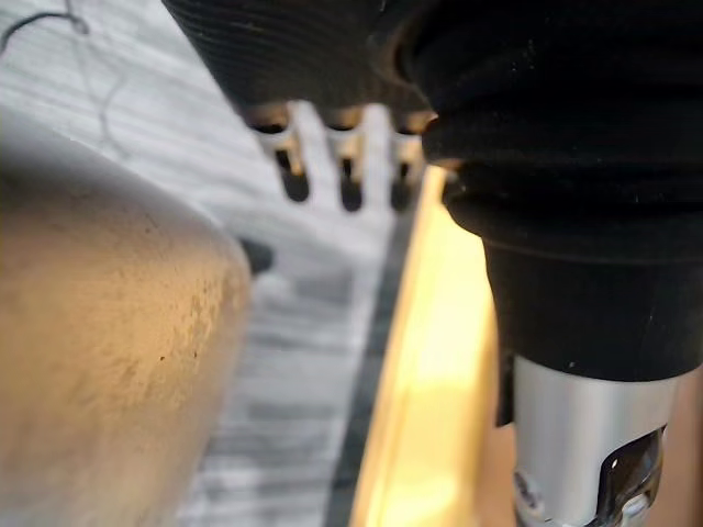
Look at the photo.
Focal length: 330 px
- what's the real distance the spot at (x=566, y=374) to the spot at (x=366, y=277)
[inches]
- 23.3 in
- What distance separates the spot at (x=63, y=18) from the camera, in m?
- 0.464 m or so.
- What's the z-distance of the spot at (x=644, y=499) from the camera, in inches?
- It's roughly 2.6 in from the lens.
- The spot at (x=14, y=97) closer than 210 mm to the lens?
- no
